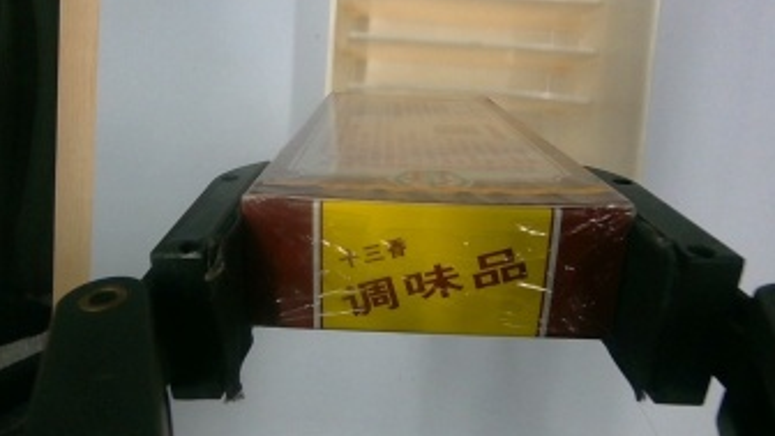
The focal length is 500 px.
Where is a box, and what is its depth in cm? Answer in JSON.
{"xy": [434, 229], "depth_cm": 7.6}
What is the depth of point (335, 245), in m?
0.078
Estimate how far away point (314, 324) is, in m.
0.082
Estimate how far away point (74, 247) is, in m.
0.326
